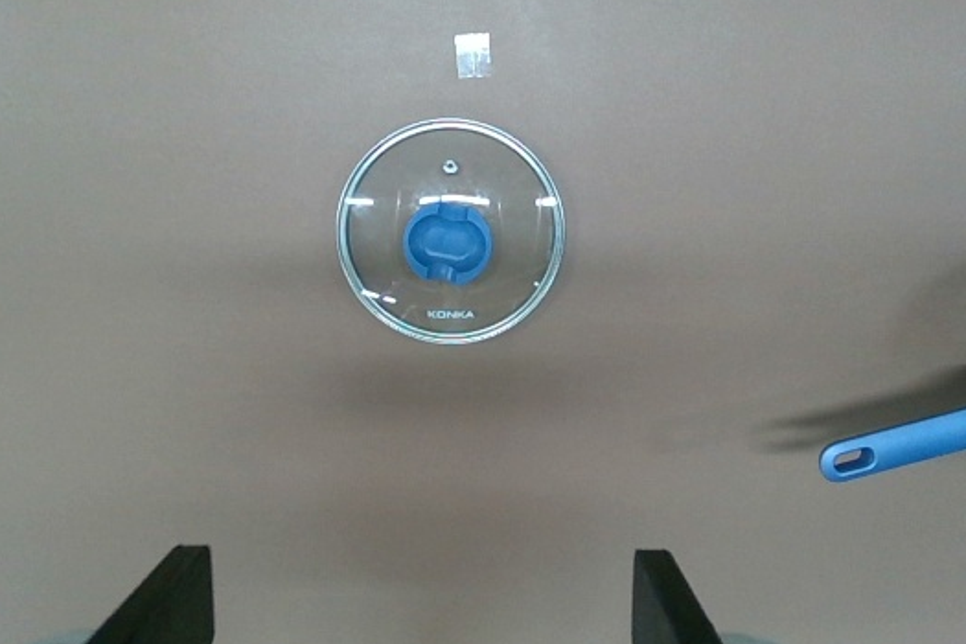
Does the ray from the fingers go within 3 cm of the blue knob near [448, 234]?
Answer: no
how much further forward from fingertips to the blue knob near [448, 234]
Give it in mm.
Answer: 330 mm or so.
